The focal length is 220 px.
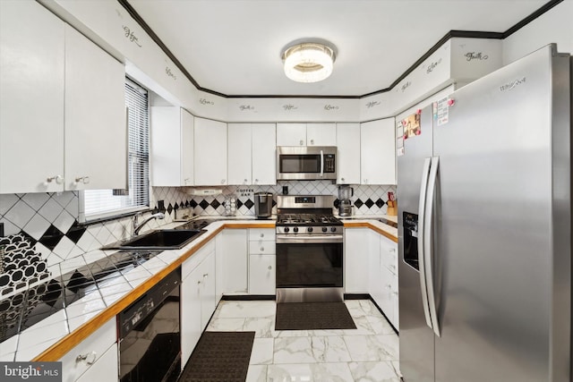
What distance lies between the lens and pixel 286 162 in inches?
113

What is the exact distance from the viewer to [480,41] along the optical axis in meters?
1.69

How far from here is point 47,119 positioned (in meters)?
0.92

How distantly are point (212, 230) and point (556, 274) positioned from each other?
2.21 metres

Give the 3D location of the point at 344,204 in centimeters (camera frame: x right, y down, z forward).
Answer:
(76, 18, 297)

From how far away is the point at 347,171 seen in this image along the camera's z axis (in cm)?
293

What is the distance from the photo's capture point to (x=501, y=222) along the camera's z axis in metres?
0.82

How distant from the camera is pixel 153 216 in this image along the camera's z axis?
1828mm

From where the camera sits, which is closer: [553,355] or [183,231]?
[553,355]

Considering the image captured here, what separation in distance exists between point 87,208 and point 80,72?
94 cm

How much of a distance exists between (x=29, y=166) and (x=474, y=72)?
2667 mm

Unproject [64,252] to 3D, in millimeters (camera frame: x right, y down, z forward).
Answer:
(-1314, 366, 1332)

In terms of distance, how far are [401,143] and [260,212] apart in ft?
6.26

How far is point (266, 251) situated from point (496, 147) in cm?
225

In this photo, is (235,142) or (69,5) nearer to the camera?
(69,5)

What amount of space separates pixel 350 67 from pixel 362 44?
1.19 ft

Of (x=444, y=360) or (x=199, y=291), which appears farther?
(x=199, y=291)

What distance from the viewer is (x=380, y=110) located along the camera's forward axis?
8.97ft

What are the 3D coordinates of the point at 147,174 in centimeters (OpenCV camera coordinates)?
(-142, -16, 229)

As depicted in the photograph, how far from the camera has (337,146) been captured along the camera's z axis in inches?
115

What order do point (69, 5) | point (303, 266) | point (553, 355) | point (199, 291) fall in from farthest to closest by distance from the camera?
1. point (303, 266)
2. point (199, 291)
3. point (69, 5)
4. point (553, 355)

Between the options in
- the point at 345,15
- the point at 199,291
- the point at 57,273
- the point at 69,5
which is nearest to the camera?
the point at 69,5

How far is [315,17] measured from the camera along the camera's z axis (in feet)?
5.03
